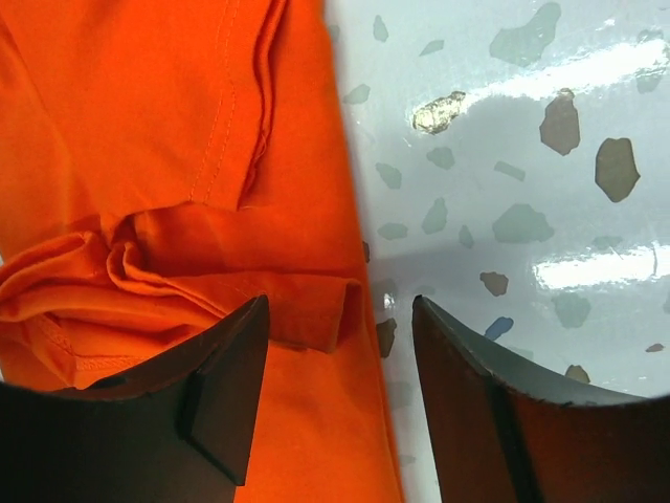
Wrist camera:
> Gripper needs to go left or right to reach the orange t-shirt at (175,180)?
left
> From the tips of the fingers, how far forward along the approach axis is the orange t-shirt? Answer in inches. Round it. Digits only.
2
